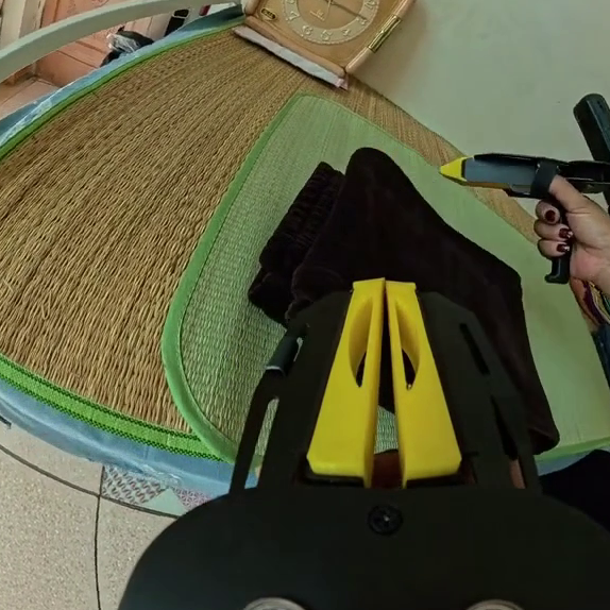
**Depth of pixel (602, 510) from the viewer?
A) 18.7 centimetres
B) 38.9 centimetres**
B)

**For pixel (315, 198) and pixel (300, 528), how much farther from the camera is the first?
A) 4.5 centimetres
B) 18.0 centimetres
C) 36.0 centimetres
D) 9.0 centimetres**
C)

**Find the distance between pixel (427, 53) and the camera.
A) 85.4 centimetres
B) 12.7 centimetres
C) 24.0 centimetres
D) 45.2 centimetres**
A)

